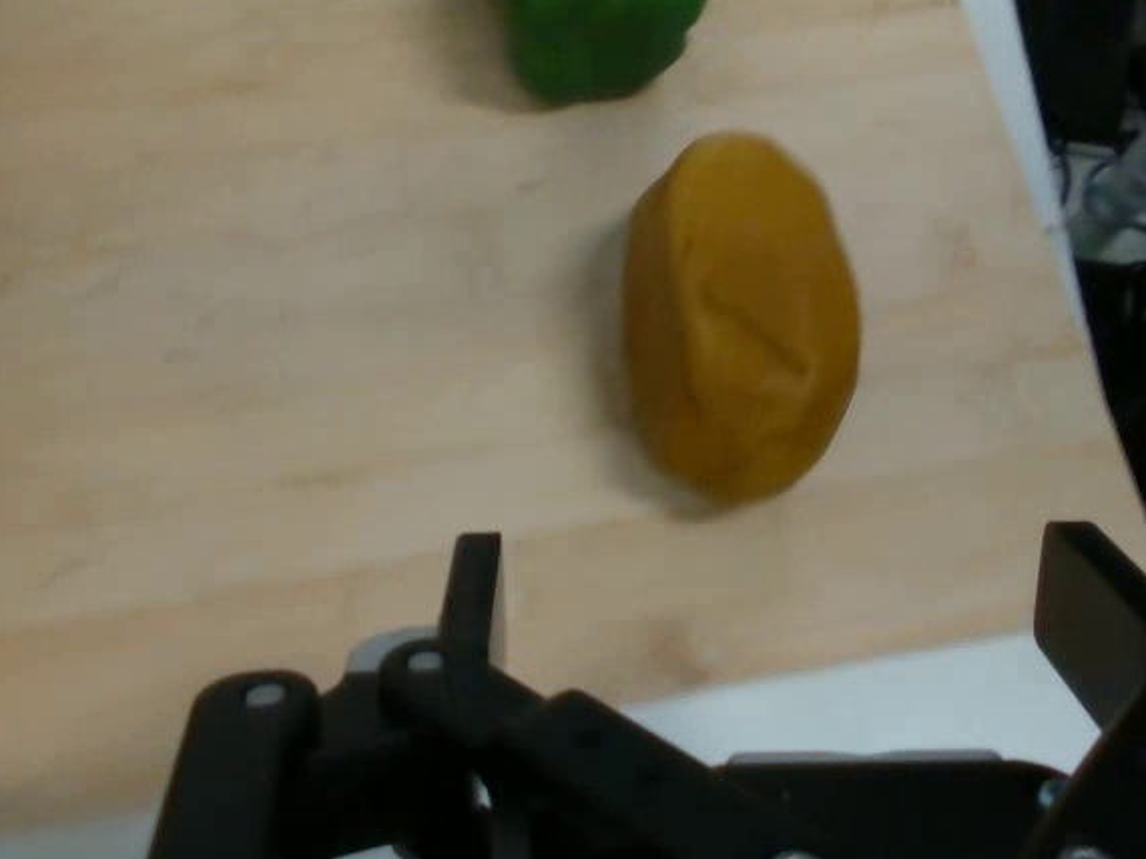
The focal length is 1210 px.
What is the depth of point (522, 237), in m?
0.32
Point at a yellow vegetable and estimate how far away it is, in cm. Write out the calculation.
Pixel: (739, 281)
Edge pixels: (728, 134), (754, 497)
Size in the image = sqrt((754 - 728)**2 + (497 - 134)**2) = 364 px
True size ~ 8.8 cm
Depth = focal length * true size / size in the image = 1210 * 8.8 / 364 = 29.3 cm
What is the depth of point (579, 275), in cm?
32.2
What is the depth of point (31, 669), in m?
0.28
